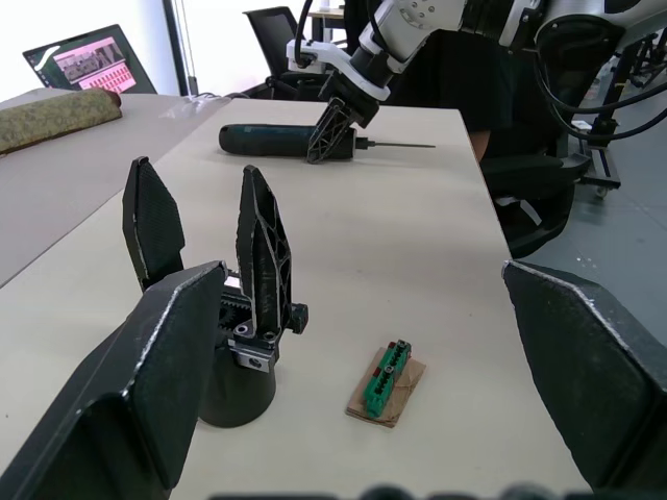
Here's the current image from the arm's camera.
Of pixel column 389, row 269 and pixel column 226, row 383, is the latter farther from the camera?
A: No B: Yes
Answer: A
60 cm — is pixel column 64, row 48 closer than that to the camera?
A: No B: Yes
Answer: A
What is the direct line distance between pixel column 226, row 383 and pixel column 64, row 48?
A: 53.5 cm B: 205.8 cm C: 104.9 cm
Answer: C
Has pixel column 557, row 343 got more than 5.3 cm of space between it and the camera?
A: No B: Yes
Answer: B
